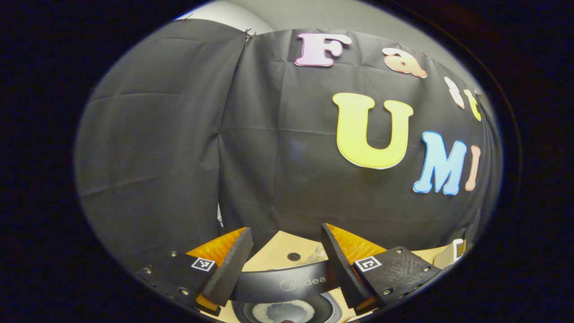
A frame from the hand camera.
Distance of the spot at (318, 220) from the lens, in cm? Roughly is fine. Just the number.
62
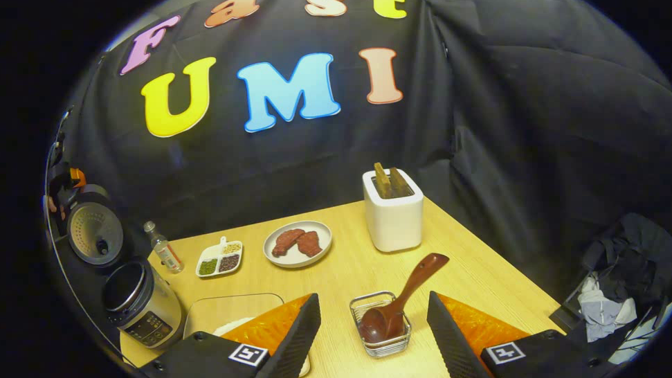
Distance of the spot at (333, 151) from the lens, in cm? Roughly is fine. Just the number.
86
